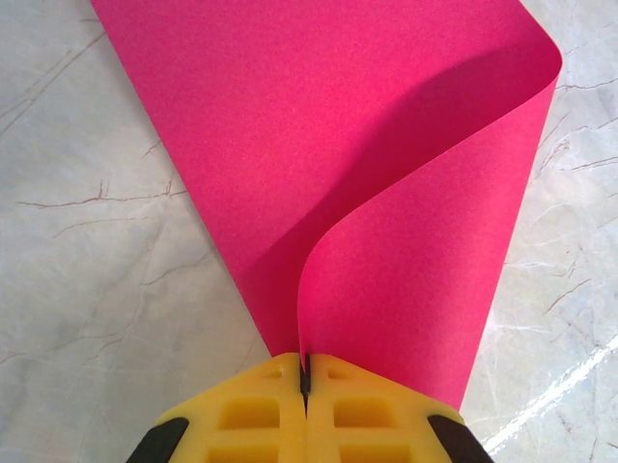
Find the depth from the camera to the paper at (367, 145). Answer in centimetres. 9.4 cm
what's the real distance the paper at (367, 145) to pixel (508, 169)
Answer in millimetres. 39 mm
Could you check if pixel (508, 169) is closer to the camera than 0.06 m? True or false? false
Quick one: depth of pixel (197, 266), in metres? 0.089 m
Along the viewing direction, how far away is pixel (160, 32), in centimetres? 8.3 cm
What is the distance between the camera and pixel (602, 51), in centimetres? 11.2 cm
